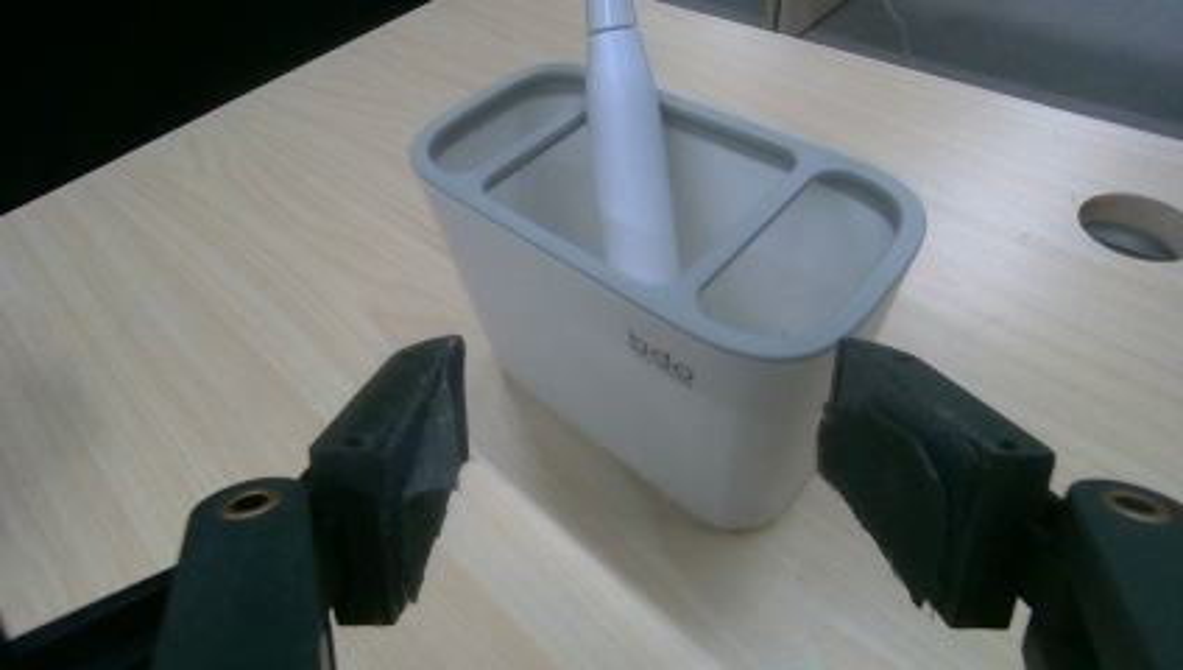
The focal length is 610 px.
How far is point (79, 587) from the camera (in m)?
0.234
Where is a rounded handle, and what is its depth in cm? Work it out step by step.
Position in the image: (629, 138)
Edges: (593, 146), (664, 137)
Span in the image = sqrt((664 - 593)^2 + (146 - 137)^2) = 72 px
Real span ≈ 2.2 cm
Distance = focal length * real span / span in the image = 610 * 2.2 / 72 = 18.6 cm
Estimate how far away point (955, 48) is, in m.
1.667
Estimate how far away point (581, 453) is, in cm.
24.8
